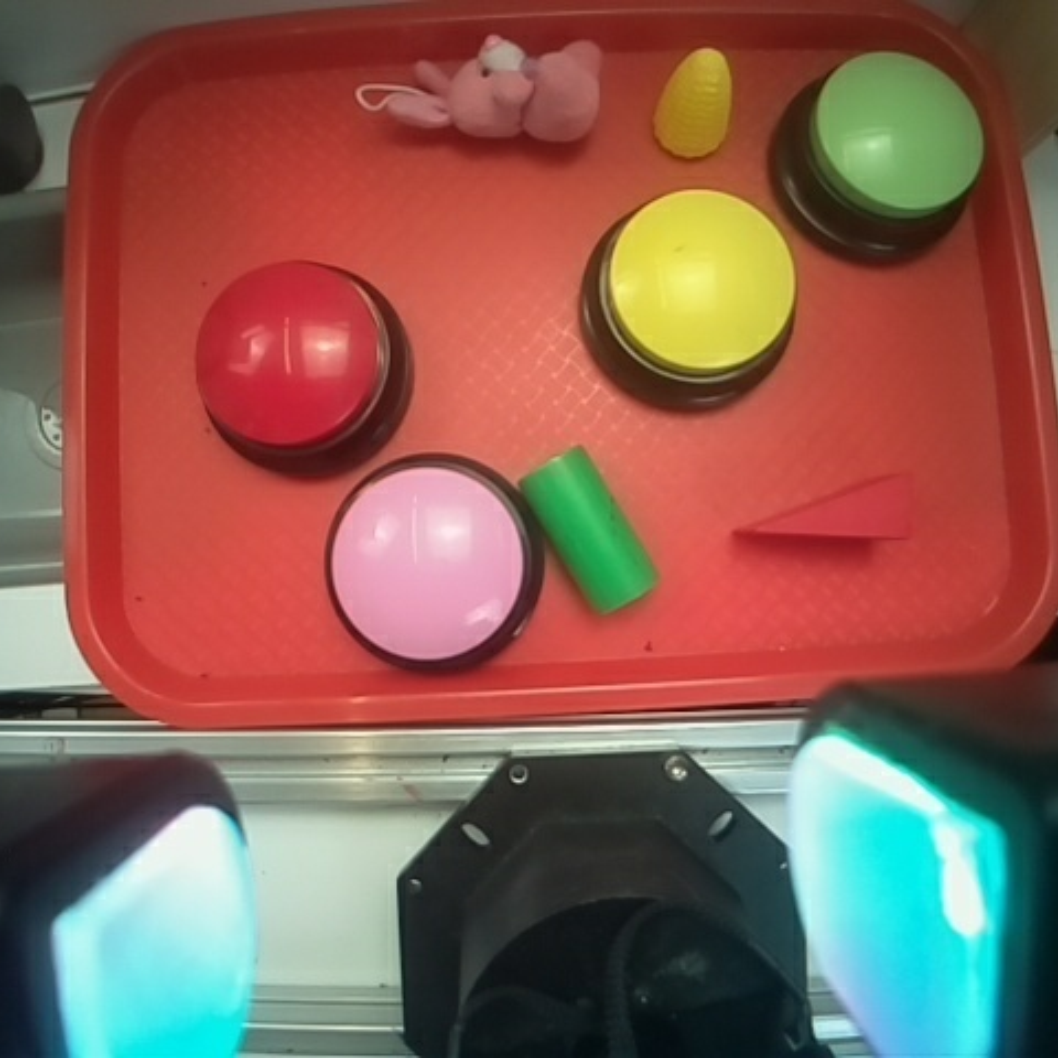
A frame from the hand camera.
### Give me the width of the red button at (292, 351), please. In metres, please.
Something like 0.075 m.

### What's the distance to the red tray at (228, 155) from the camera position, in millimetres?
The red tray at (228, 155) sits about 313 mm away.

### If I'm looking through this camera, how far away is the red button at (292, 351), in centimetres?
27.1 cm, roughly.

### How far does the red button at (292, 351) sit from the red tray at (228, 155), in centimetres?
Just about 11.7 cm.

